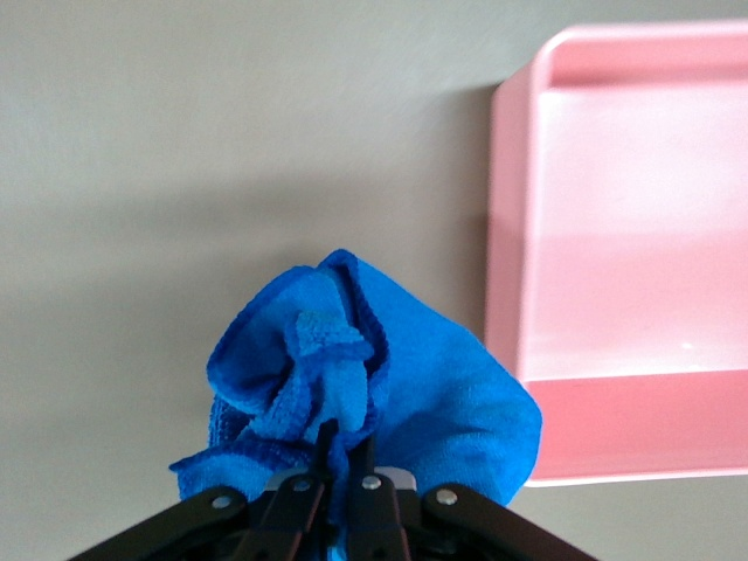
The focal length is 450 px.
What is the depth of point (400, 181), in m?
0.308
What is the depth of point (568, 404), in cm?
33.5
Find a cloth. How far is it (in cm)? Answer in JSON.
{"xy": [333, 341], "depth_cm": 17.5}
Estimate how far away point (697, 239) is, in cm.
32.1
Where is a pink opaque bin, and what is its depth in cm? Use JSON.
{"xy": [616, 309], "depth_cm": 33.8}
